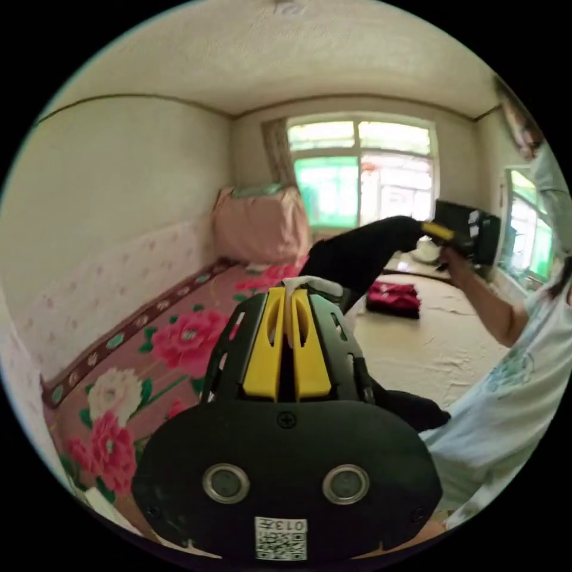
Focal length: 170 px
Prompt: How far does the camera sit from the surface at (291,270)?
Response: Roughly 55.3 in from the viewpoint.

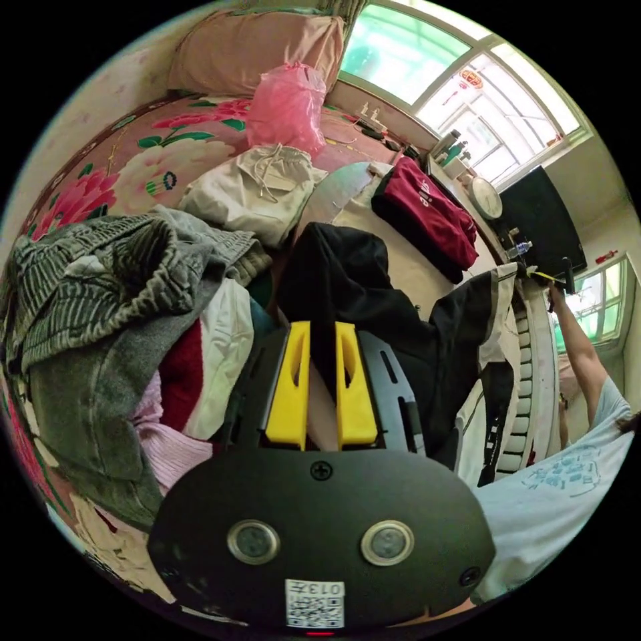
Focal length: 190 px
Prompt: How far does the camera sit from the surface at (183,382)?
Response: Roughly 6.0 in from the viewpoint.

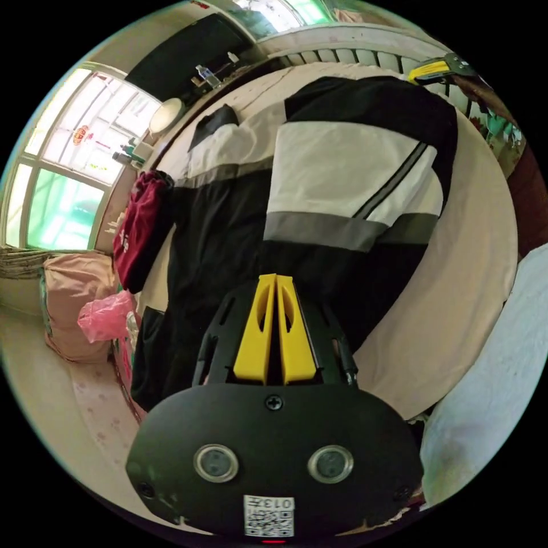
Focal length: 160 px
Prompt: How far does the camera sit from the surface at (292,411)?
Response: Roughly 1.7 in from the viewpoint.

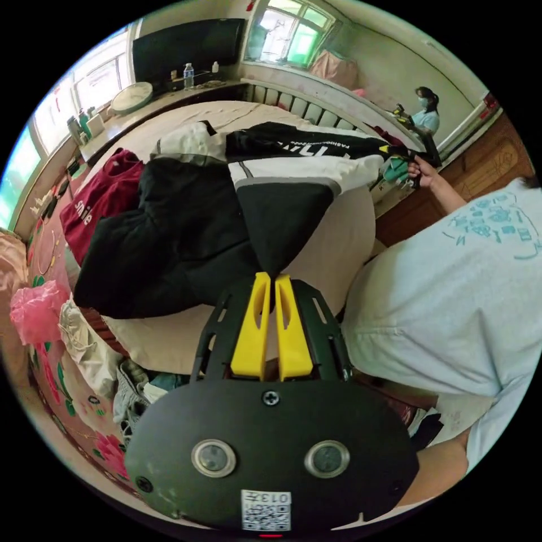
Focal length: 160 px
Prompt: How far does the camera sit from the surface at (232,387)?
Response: Roughly 1.9 in from the viewpoint.

